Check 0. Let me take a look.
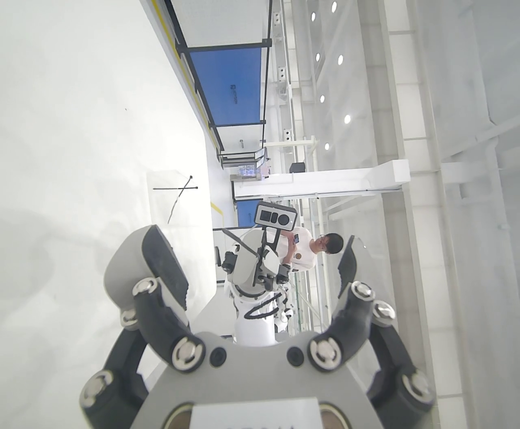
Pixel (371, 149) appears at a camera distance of 3.50 metres.
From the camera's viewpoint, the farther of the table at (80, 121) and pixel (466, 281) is pixel (466, 281).
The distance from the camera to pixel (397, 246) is 3.20 metres.
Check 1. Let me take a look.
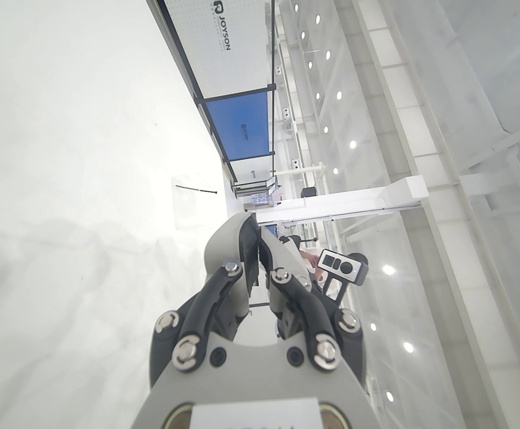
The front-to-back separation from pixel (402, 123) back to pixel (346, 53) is 0.77 metres.
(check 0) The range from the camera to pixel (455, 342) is 2.48 metres.
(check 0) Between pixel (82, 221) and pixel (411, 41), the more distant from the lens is pixel (411, 41).
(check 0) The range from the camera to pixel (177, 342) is 0.07 metres.
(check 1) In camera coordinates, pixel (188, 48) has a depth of 1.51 metres.
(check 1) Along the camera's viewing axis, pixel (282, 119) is 4.83 metres out.
